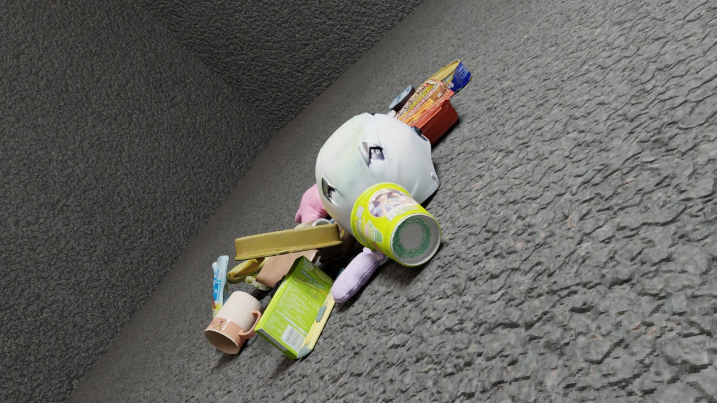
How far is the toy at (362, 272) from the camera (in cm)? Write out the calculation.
Endpoints: (379, 253), (335, 301)
True size ≈ 10.7 cm
Size in the image = √((379 − 335)² + (301 − 253)²) = 65 px
Focal length ≈ 510 px
Depth = focal length × true size ÷ size in the image = 510 × 10.7 ÷ 65 = 84.0 cm
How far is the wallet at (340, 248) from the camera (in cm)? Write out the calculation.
Endpoints: (349, 233), (323, 264)
True size ≈ 8.2 cm
Size in the image = √((349 − 323)² + (264 − 233)²) = 40 px
Depth = focal length × true size ÷ size in the image = 510 × 8.2 ÷ 40 = 104.5 cm
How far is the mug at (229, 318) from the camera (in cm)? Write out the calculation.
Endpoints: (254, 297), (217, 349)
True size ≈ 13.3 cm
Size in the image = √((254 − 217)² + (349 − 297)²) = 64 px
Depth = focal length × true size ÷ size in the image = 510 × 13.3 ÷ 64 = 106.0 cm
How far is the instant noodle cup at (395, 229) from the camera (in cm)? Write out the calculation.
Endpoints: (359, 195), (428, 260)
True size ≈ 14.1 cm
Size in the image = √((428 − 359)² + (260 − 195)²) = 95 px
Depth = focal length × true size ÷ size in the image = 510 × 14.1 ÷ 95 = 75.7 cm
